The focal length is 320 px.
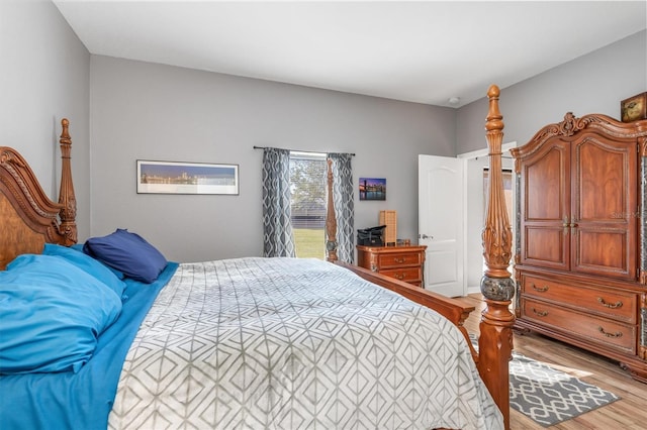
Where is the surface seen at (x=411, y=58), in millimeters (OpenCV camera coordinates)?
(906, -1610, 3305)

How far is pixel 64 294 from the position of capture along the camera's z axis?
46.2 inches

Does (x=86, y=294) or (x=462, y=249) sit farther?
(x=462, y=249)

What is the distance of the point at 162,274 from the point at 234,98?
225 cm

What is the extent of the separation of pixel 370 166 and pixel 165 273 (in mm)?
2929

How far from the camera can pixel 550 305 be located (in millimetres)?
2967

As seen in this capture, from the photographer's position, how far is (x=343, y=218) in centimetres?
416

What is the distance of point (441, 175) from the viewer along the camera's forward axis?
15.0ft

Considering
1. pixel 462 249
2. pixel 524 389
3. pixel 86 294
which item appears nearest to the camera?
pixel 86 294

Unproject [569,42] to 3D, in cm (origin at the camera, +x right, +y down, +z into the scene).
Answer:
(230, -161, 302)

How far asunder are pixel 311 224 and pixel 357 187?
791 mm

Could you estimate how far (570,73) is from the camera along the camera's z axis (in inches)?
133

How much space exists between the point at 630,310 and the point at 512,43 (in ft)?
8.08

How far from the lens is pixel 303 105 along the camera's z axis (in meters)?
4.04

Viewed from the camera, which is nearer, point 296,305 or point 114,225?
point 296,305

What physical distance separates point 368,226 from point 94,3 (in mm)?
3522

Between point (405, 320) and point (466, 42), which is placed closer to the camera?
point (405, 320)

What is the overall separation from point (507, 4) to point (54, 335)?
3331 mm

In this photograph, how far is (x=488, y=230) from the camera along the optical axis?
4.89 ft

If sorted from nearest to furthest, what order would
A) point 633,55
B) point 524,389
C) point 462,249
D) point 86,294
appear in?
point 86,294
point 524,389
point 633,55
point 462,249

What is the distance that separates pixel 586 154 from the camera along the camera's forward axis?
271 cm

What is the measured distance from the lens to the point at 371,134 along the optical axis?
4.42 meters

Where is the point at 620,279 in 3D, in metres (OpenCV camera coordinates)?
(2.29, 0.49, 2.49)
